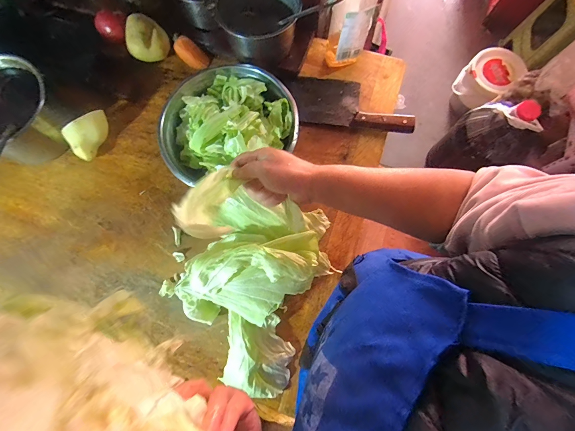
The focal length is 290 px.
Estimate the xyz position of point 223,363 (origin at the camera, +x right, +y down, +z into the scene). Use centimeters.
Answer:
(-10.6, 24.5, 47.7)

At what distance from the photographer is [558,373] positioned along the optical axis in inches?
5.57

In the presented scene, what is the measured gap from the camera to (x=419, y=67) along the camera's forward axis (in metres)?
1.337

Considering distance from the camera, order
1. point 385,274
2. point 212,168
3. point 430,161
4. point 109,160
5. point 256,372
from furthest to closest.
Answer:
point 430,161 → point 109,160 → point 212,168 → point 256,372 → point 385,274

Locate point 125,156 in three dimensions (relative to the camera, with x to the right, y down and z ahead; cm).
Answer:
(-31.2, -11.3, 55.7)

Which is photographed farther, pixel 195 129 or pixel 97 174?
pixel 97 174

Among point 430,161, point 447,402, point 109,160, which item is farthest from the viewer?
point 430,161

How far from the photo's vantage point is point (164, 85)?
593 millimetres

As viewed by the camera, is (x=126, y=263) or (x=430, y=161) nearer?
(x=126, y=263)

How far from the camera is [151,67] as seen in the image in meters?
0.597

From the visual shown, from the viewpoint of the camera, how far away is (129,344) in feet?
0.902

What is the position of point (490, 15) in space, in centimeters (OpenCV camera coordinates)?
(98.3, -96.7, 139.6)

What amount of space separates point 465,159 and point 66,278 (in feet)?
4.243

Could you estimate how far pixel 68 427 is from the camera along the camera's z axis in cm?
15.9

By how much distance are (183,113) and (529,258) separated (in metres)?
0.536

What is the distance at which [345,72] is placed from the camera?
584 mm

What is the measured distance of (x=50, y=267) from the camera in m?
0.519

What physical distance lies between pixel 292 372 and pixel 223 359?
11.7cm

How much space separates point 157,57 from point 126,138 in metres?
0.172

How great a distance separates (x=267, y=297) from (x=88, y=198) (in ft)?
1.258

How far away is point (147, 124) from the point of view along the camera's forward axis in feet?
1.883

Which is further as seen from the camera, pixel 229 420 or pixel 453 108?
pixel 453 108

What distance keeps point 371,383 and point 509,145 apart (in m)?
1.135
